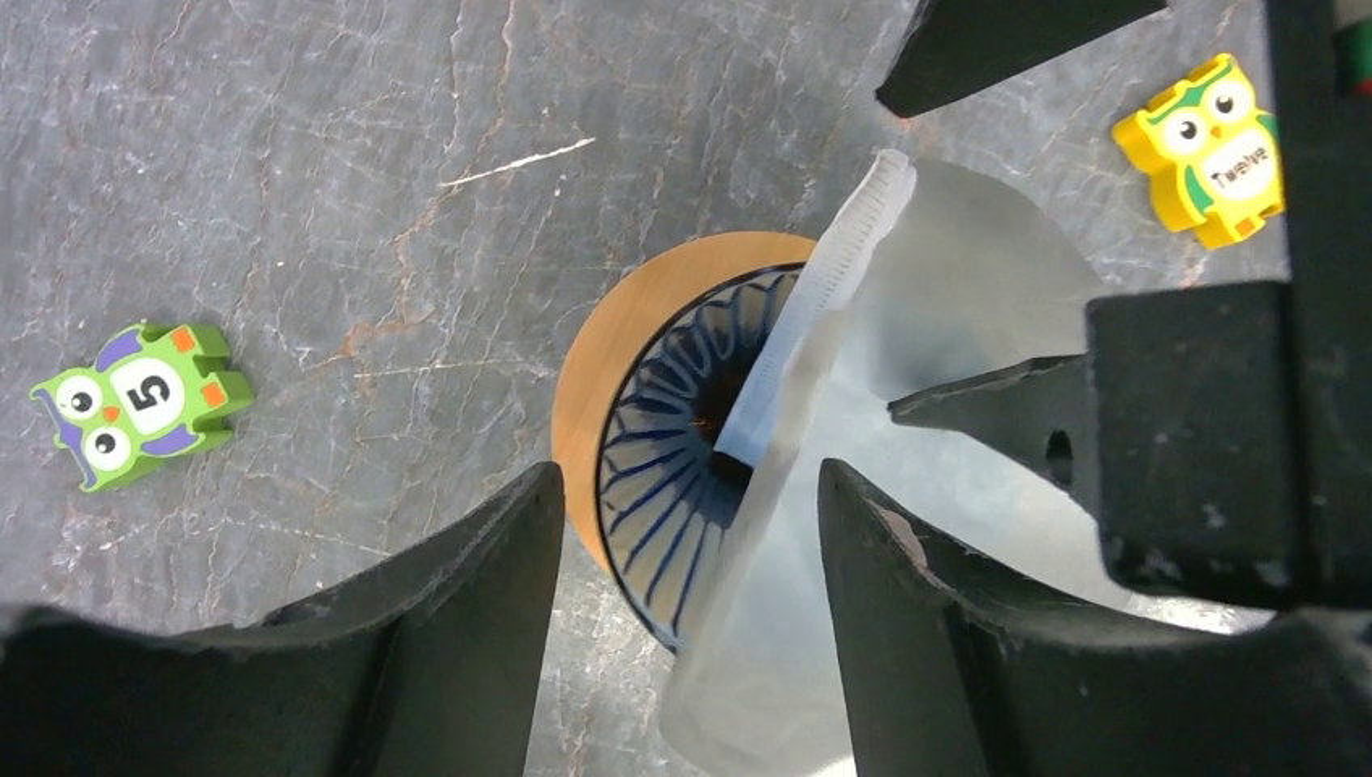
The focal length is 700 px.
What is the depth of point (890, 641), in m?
0.10
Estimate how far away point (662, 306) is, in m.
0.21
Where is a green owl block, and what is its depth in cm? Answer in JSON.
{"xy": [139, 405], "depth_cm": 27.8}
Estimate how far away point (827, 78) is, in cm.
30.2
